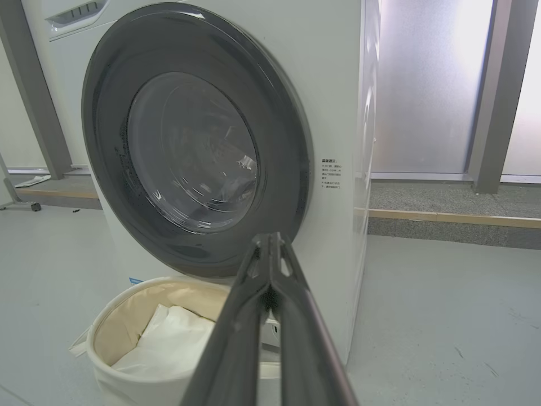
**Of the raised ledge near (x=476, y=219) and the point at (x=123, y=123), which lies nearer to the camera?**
point at (x=123, y=123)

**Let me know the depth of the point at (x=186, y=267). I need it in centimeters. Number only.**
60.7

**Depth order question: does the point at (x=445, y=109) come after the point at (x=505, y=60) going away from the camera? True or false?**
true

